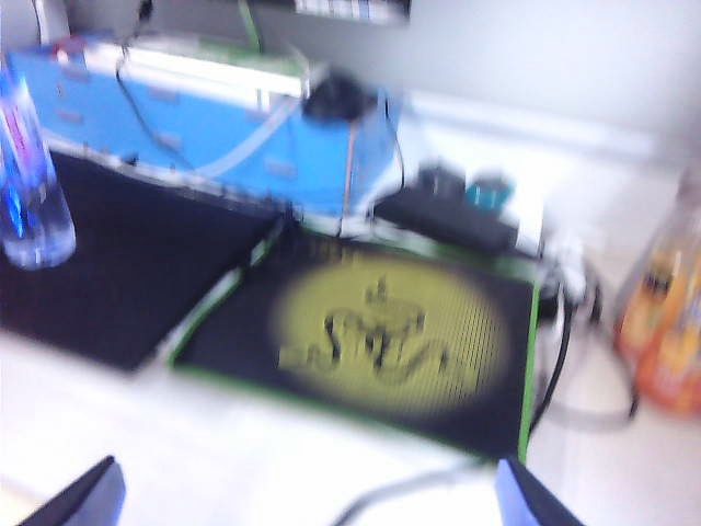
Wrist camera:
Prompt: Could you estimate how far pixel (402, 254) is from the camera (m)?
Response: 0.55m

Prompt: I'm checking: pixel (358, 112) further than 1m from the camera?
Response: nope

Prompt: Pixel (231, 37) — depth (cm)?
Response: 71cm

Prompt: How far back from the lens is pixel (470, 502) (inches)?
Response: 15in

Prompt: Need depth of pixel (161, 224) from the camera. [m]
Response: 0.51m

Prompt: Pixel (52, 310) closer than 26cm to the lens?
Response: nope

